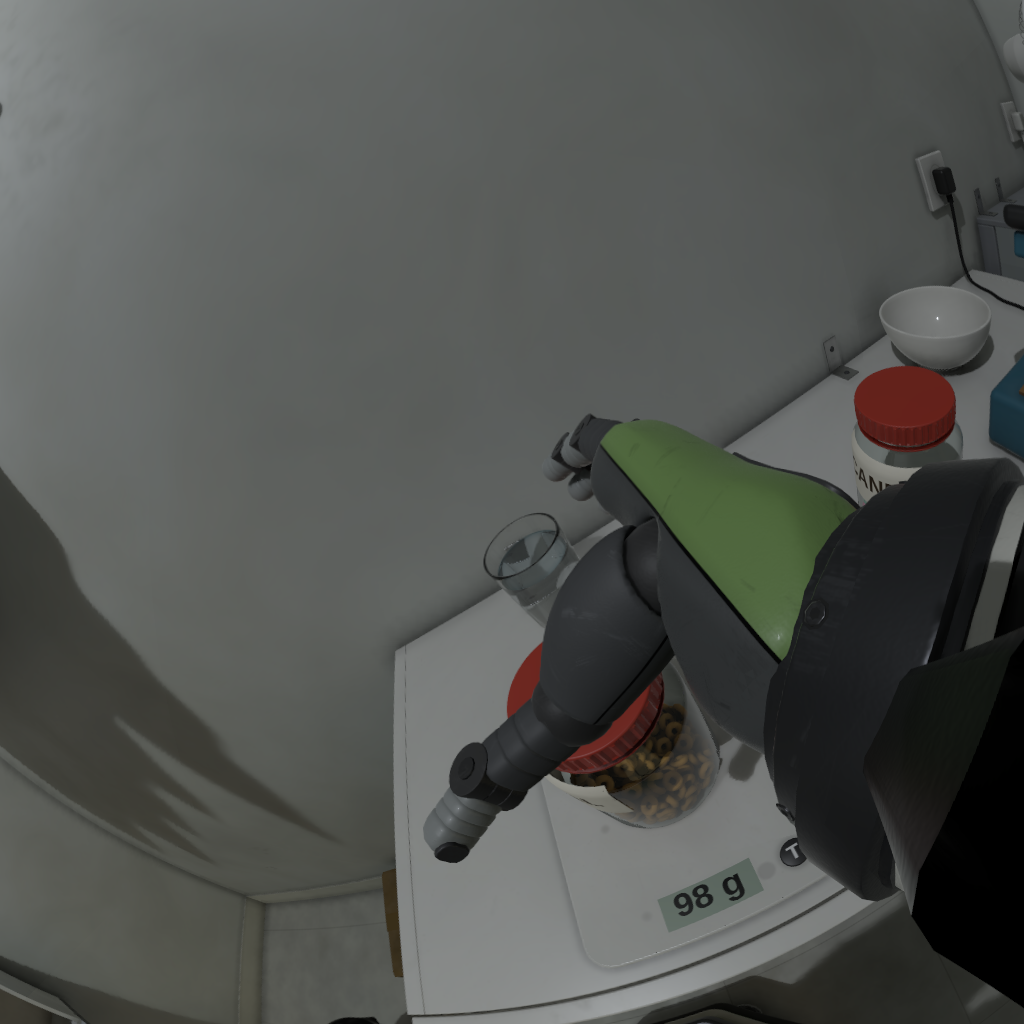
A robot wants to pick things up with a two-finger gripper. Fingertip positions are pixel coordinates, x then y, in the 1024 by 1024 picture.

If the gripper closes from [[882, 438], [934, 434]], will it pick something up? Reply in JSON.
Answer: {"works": false, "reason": "too_narrow"}

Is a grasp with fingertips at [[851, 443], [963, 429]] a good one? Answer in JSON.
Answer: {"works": true}

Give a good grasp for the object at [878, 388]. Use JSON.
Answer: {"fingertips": [[850, 432], [963, 430]]}

